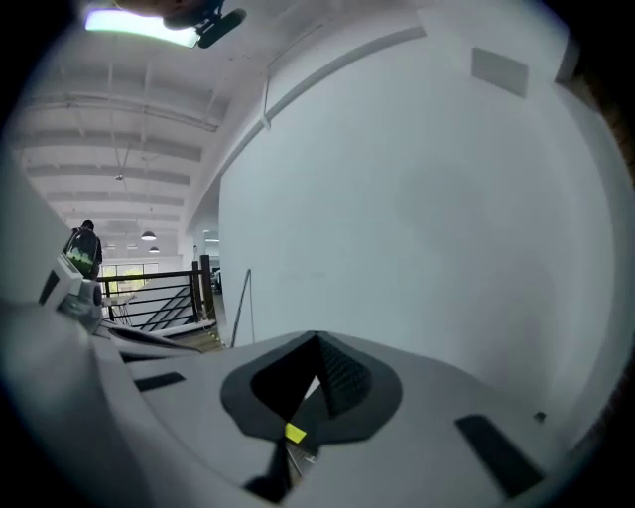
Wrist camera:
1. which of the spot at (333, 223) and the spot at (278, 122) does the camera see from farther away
the spot at (278, 122)
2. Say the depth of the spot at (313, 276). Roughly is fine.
67 cm
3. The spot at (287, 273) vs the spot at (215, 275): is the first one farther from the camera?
no
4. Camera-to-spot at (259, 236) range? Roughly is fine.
94 cm
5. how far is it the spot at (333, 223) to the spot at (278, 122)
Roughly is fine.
93 cm
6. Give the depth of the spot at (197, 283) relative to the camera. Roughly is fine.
240 cm
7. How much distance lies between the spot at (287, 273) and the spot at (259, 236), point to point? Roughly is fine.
35 cm
